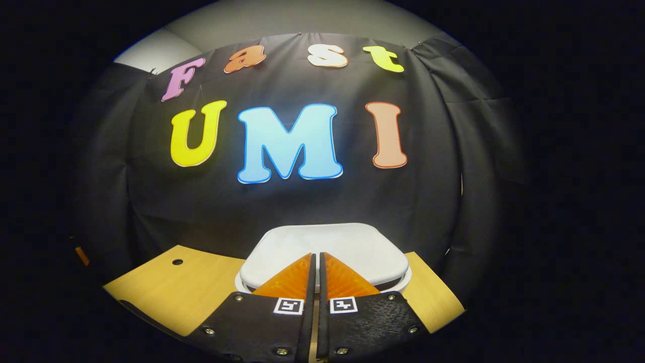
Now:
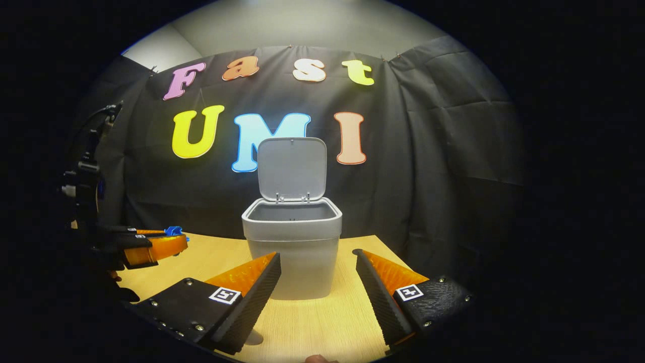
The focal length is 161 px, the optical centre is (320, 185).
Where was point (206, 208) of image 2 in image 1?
[213, 225]
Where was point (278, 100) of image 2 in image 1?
[293, 90]
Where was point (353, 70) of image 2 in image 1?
[378, 56]
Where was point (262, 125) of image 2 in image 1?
[275, 121]
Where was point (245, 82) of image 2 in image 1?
[250, 73]
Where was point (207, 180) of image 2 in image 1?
[211, 192]
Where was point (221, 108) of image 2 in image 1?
[224, 103]
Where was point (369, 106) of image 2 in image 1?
[404, 96]
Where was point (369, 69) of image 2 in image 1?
[394, 55]
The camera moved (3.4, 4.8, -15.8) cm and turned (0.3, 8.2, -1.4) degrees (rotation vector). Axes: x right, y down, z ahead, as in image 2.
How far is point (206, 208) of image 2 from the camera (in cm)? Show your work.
Match in image 1: (213, 225)
Lens distortion: too large to triangulate
Depth by eye ≈ 59.3 cm
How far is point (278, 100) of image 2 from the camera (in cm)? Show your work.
Match in image 1: (293, 90)
Lens distortion: too large to triangulate
Depth by eye ≈ 62.6 cm
